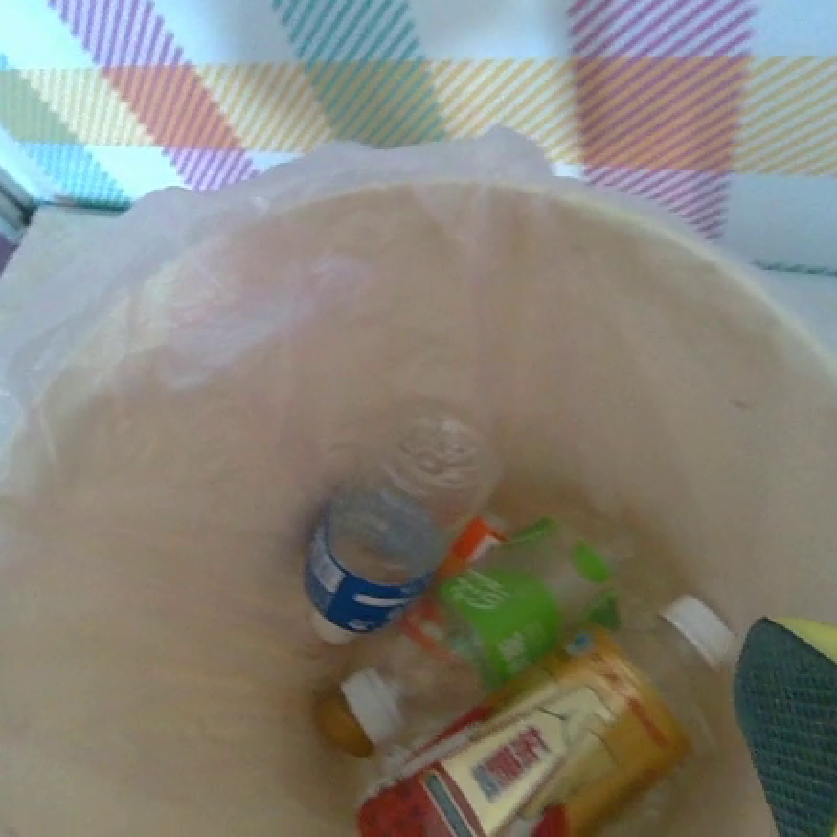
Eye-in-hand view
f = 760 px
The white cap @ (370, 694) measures 1.0 inches across.
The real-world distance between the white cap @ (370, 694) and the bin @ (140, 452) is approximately 7.0 inches.
